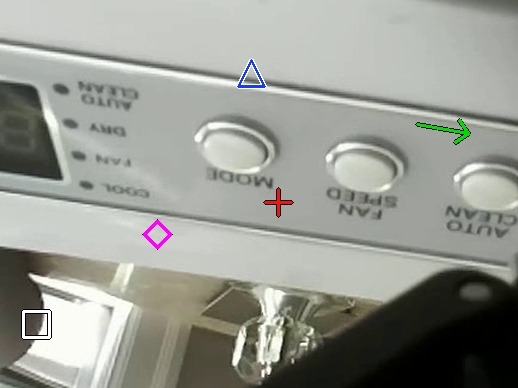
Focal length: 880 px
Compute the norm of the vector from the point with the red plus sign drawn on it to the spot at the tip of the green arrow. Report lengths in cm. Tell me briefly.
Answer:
That's roughly 4.8cm.
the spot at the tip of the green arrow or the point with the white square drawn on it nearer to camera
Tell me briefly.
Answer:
Looks like the spot at the tip of the green arrow.
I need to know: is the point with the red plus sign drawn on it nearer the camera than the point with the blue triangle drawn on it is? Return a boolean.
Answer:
False
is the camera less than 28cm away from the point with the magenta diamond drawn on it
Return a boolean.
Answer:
True
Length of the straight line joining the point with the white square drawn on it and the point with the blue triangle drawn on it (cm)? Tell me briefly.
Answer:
~106.6cm
